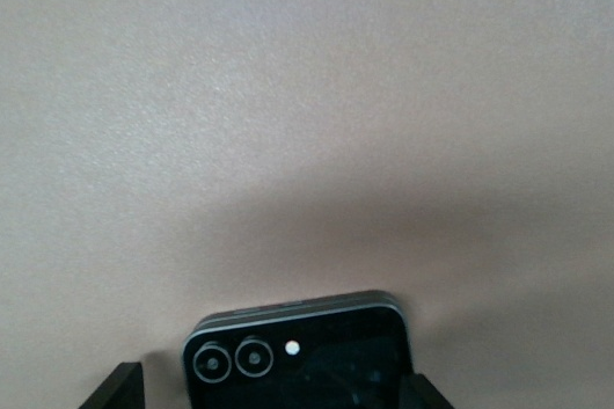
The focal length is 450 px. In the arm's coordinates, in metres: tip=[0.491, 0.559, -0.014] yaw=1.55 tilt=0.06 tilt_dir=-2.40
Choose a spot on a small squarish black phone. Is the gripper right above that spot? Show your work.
Small squarish black phone: pixel (304, 397)
Where the gripper would land: (279, 377)
Offset right in the image ≈ 0.010 m
Offset up in the image ≈ 0.000 m
Image right, in the arm's axes = (cos(yaw), sin(yaw)) = (cos(1.55), sin(1.55)) = (0.021, 1.000)
Image up, in the arm's axes = (-sin(yaw), cos(yaw)) = (-1.000, 0.021)
Move = offset right × image right + offset up × image up = 0.010 × (0.021, 1.000) + 0.000 × (-1.000, 0.021) = (0.000, 0.010) m
Target = tip + move = (0.491, 0.559) + (0.000, 0.010) = (0.491, 0.569) m
Length of the move = √(0.000² + 0.010²) = 0.010 m
Lined up (within 0.02 m)? 0.010 < 0.02, so yes
